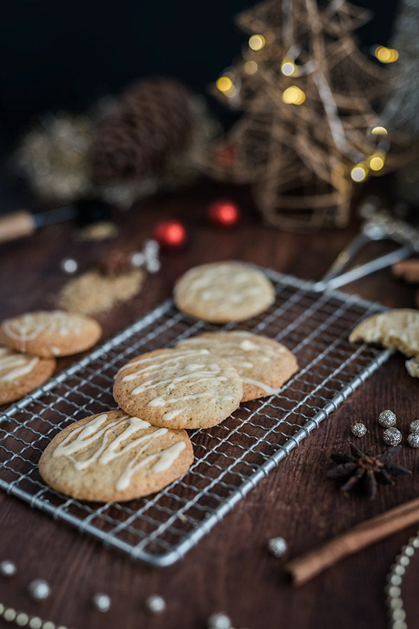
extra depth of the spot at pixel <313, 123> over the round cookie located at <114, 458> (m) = 0.17
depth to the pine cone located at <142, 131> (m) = 0.61
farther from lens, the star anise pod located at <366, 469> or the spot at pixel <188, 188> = spot at pixel <188, 188>
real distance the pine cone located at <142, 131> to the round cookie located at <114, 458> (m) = 0.28
